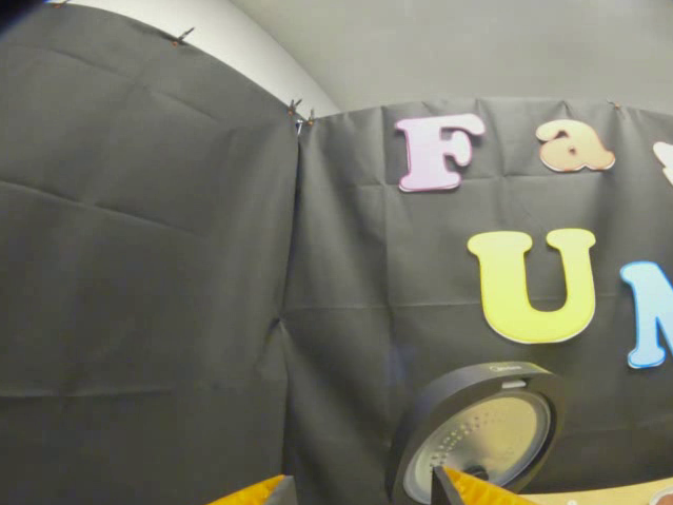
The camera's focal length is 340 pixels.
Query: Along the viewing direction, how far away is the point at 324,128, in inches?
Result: Approximately 51.0 in.
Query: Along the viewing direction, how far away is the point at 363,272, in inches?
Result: Approximately 37.8 in.
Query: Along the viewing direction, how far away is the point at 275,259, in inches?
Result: Approximately 40.8 in.
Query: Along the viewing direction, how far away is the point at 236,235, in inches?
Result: Approximately 36.4 in.
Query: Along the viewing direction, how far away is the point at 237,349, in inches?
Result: Approximately 32.0 in.
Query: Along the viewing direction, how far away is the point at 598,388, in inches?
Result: Approximately 22.9 in.
